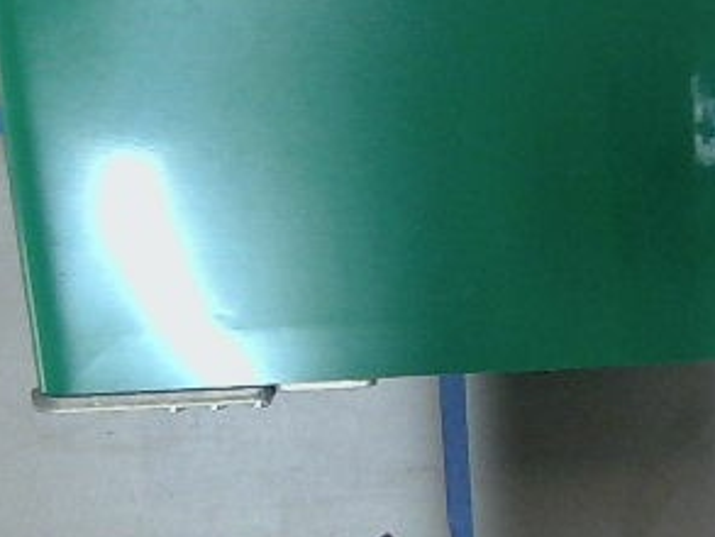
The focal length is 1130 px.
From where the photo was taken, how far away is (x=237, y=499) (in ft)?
1.500

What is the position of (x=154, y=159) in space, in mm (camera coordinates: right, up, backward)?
(-63, 34, -363)

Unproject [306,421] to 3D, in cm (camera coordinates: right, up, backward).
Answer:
(-2.0, -6.0, -44.9)

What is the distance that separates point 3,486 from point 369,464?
5.79 inches

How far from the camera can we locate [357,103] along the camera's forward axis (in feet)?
1.160

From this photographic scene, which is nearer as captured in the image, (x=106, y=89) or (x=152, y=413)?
(x=106, y=89)

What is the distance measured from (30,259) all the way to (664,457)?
24.8cm

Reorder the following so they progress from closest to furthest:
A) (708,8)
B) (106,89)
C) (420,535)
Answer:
(708,8)
(106,89)
(420,535)

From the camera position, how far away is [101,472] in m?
0.460

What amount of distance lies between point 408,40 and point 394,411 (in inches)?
6.26

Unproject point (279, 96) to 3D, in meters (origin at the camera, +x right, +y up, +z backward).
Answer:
(-0.024, 0.053, -0.356)

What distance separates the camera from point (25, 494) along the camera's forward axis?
46.5 centimetres

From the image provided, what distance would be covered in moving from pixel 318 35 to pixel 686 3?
0.372 ft

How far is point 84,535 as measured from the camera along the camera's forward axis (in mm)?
466

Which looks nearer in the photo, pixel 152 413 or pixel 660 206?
pixel 660 206

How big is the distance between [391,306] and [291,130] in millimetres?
64

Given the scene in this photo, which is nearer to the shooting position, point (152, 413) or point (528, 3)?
point (528, 3)

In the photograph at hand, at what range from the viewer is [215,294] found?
368mm

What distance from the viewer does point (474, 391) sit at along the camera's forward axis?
0.440 m

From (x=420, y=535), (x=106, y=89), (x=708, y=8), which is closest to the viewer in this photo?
(x=708, y=8)

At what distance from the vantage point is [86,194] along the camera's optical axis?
367mm

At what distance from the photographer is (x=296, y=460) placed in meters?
0.452

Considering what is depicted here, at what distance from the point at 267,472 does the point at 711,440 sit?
0.580 ft
